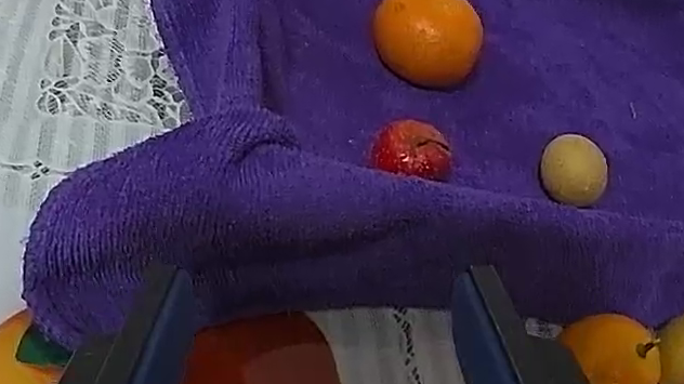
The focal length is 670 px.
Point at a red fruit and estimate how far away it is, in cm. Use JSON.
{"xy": [411, 149], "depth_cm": 18.6}
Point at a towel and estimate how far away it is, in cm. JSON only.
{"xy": [509, 54], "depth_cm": 28.0}
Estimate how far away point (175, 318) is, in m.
0.10
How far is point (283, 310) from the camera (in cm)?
15.8
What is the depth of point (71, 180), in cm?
13.8
